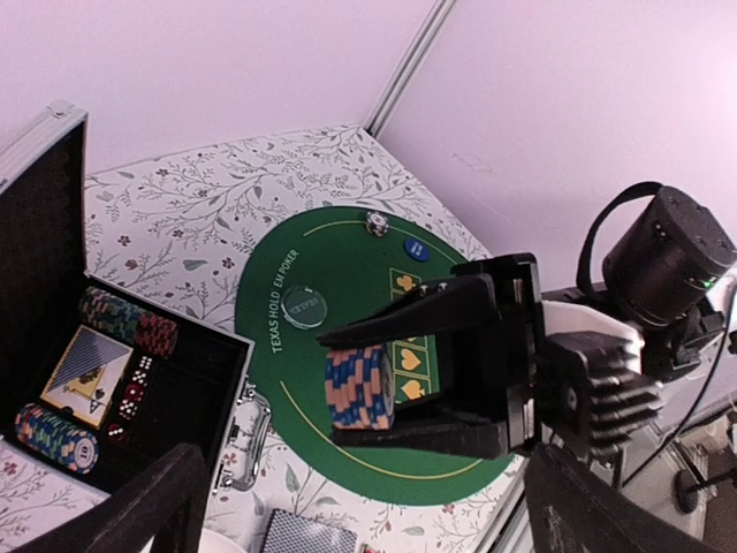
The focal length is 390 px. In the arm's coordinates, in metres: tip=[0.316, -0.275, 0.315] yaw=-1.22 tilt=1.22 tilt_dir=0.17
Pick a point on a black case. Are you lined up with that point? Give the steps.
Black case: pixel (196, 388)
Spot straight below the gripper: (221, 525)
Offset right in the image ≈ -0.047 m
Offset up in the image ≈ 0.130 m
Image right, in the arm's axes = (cos(yaw), sin(yaw)) = (cos(-1.22), sin(-1.22)) = (0.344, -0.939)
Image up, in the arm's axes = (-sin(yaw), cos(yaw)) = (0.939, 0.344)
Move = offset right × image right + offset up × image up = -0.047 × (0.344, -0.939) + 0.130 × (0.939, 0.344) = (0.106, 0.089) m
Goal = tip + move = (0.316, -0.275) + (0.106, 0.089) = (0.422, -0.186) m
Distance to move = √(0.106² + 0.089²) = 0.138 m
Lined up (within 0.02 m)? 0.138 ≥ 0.02, so no
